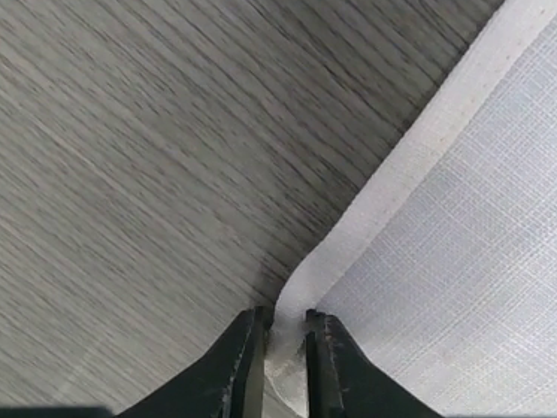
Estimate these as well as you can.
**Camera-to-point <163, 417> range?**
around 3.1 inches

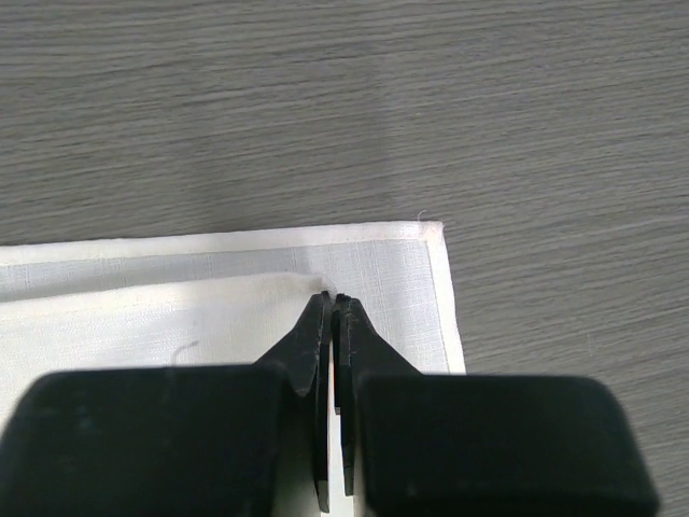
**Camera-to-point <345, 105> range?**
around 7.8 inches

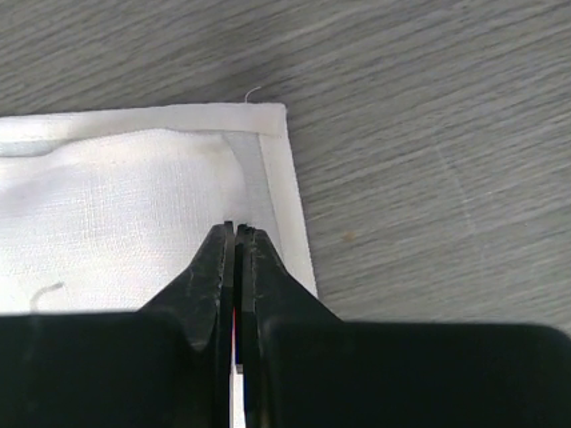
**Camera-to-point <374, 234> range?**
around 7.0 inches

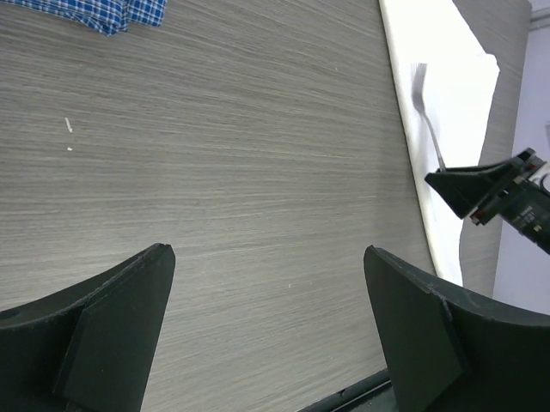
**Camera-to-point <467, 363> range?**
around 2.8 inches

